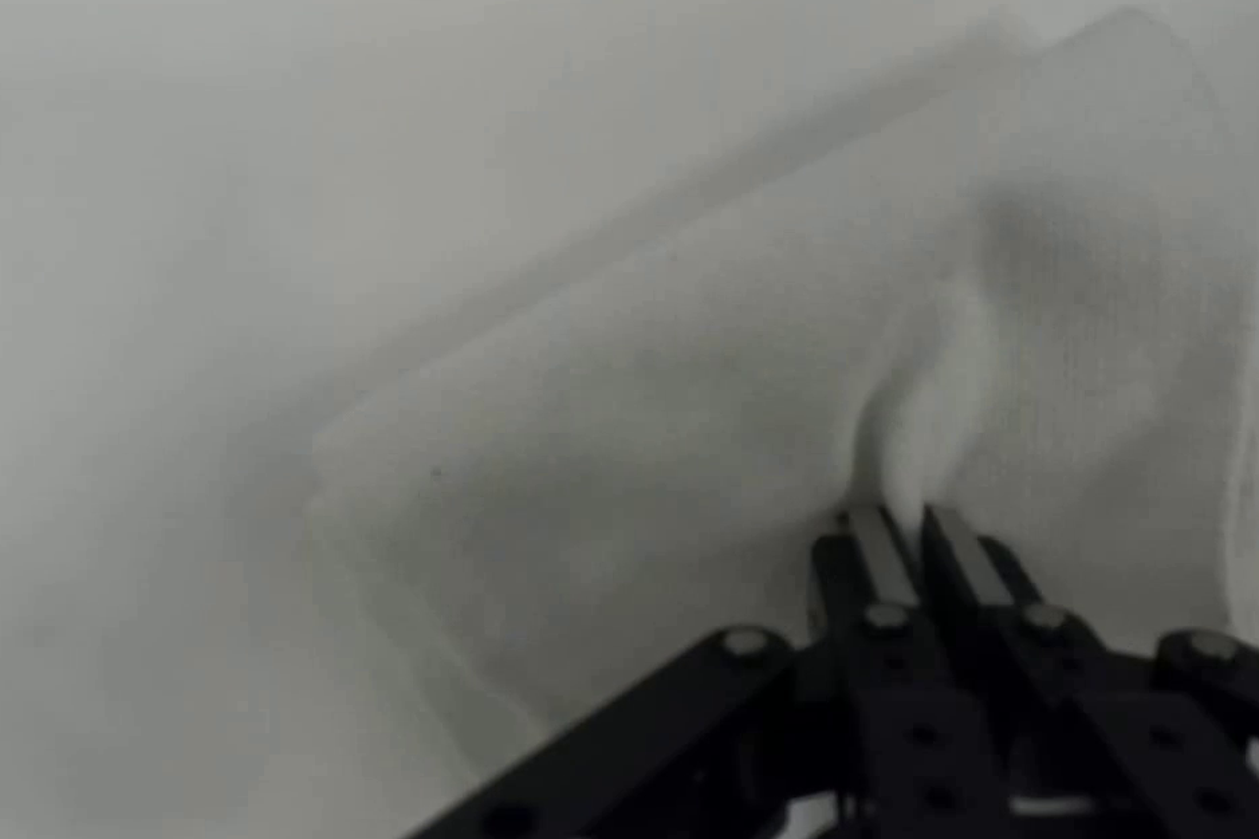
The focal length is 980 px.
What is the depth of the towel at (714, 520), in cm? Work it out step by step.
True span ≈ 16.1 cm
Opposite edges: (353, 631), (1250, 357)
Span in pixels = √((1250 − 353)² + (631 − 357)²) = 938 px
Distance from the camera = focal length × true span / span in pixels = 980 × 16.1 / 938 = 16.8 cm
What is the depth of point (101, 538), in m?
0.175
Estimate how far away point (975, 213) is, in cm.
16.0
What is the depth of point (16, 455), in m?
0.174
